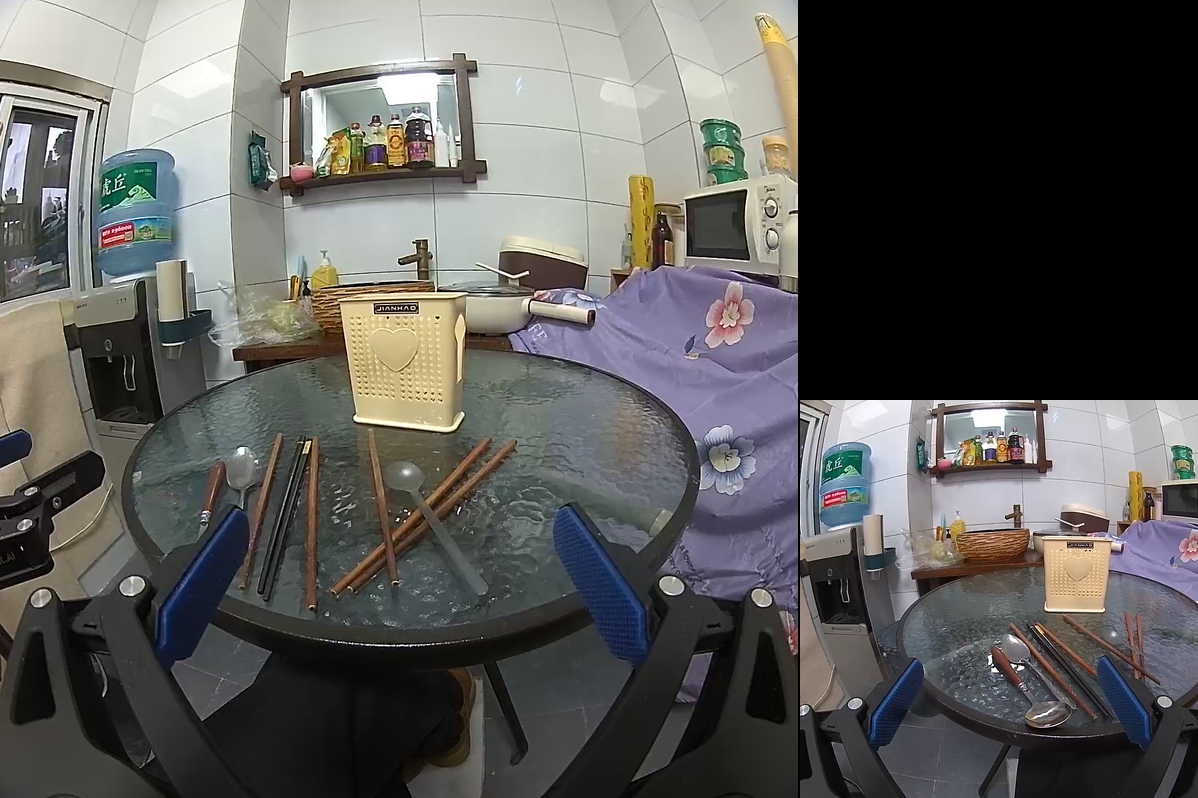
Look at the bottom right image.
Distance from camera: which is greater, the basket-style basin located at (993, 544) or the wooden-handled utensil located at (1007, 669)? the basket-style basin
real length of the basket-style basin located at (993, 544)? 0.365 meters
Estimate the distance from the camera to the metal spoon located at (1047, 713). 0.189 meters
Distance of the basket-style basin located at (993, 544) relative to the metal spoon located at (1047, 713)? 0.864 meters
